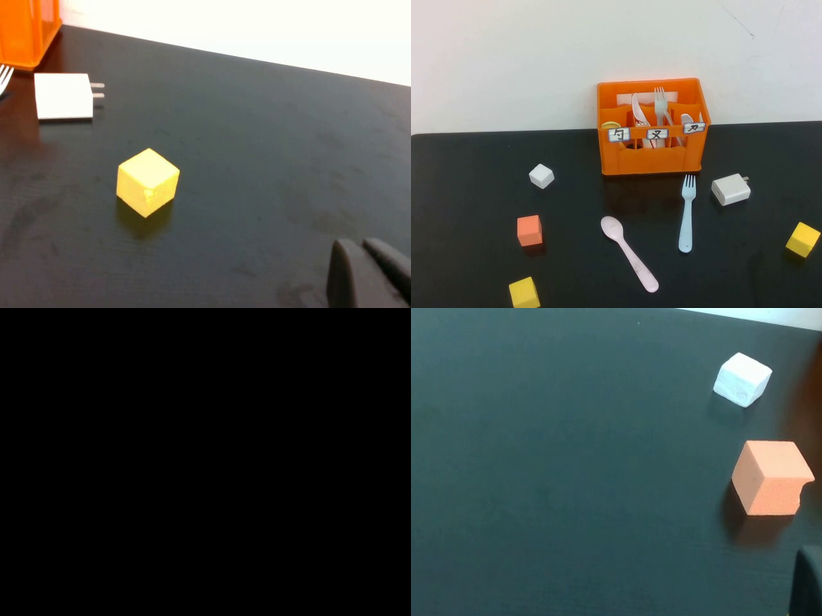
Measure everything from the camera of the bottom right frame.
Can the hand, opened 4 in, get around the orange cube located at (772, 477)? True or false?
True

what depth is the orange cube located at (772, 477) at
Around 0.347 m

